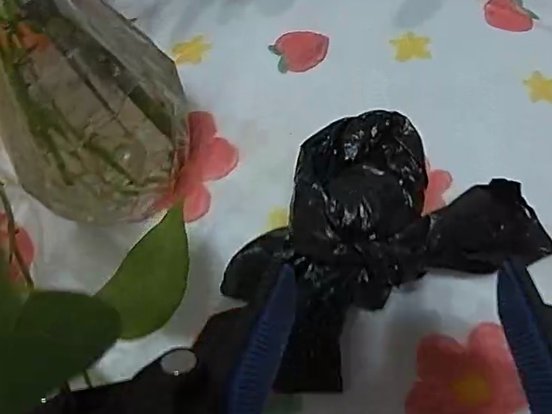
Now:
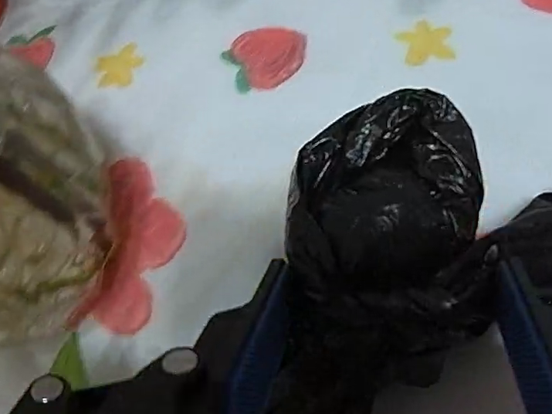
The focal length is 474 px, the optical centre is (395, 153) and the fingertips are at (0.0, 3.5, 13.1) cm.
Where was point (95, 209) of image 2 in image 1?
[180, 135]
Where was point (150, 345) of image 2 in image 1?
[207, 229]
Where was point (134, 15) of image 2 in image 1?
[202, 15]
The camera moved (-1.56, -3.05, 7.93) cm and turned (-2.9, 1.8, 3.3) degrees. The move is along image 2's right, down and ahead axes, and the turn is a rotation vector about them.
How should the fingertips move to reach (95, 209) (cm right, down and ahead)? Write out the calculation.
Match in image 1: (180, 135)
Lens distortion: too large to triangulate
Depth ≈ 12.5 cm
Right of the camera ≈ -9.3 cm
Down from the camera ≈ 1.8 cm
From the fingertips = (right, down, depth) − fingertips = (-9.3, 1.8, 12.5) − (0.0, 3.5, 13.1) = (-9.3, -1.7, -0.6) cm
Between the fingers? no
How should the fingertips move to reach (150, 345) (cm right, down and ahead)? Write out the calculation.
Match in image 1: (207, 229)
Lens distortion: too large to triangulate
Depth ≈ 12.7 cm
Right of the camera ≈ -7.7 cm
Down from the camera ≈ 6.1 cm
From the fingertips = (right, down, depth) − fingertips = (-7.7, 6.1, 12.7) − (0.0, 3.5, 13.1) = (-7.7, 2.6, -0.4) cm
Between the fingers? no
